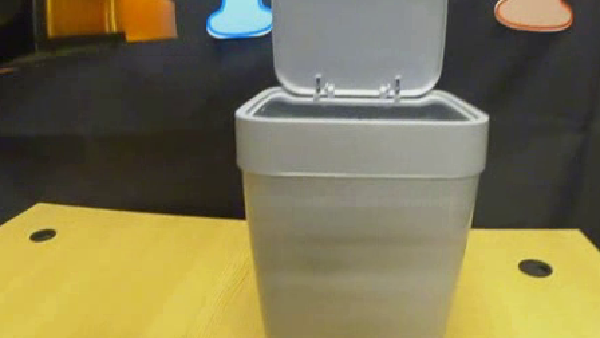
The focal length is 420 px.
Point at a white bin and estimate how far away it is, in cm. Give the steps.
Position in the image: (362, 142)
Edges: (237, 158), (485, 158)
Apparent size = 485 − 237 = 248 px
True size ≈ 17.5 cm
Distance from the camera = focal length × true size ÷ apparent size = 420 × 17.5 ÷ 248 = 29.6 cm
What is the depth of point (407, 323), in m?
0.352
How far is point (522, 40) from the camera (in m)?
0.655
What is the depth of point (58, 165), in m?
0.739
